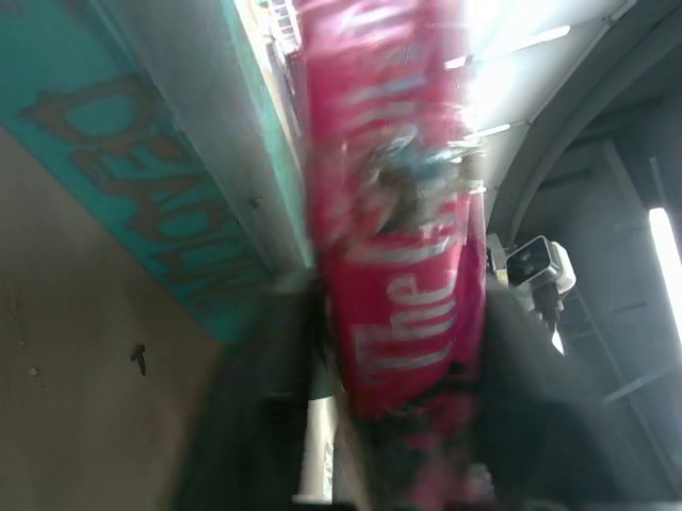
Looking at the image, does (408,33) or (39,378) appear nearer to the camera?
(408,33)

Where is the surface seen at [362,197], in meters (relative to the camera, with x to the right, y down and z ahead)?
(0.003, -0.009, 0.060)

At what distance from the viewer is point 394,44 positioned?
0.06m

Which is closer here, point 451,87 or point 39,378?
point 451,87

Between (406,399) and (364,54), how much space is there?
0.05 meters

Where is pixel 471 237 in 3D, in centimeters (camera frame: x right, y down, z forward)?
(2.0, -0.3, 6.3)

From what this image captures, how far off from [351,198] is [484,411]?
0.131 ft

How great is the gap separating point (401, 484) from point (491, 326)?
0.03m

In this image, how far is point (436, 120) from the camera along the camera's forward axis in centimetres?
6.0

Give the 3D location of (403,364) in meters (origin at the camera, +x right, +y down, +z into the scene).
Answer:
(0.010, 0.017, 0.066)

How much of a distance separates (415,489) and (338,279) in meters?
0.04

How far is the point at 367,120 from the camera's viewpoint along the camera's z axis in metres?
0.06

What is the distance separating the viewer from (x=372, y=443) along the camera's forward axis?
7.5cm

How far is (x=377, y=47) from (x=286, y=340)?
0.147 feet

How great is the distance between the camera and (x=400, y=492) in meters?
0.07

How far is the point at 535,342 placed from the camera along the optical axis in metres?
0.06

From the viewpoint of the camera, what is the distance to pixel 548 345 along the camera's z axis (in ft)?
0.21

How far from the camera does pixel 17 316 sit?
3.27 inches

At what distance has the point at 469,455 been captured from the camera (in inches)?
2.74
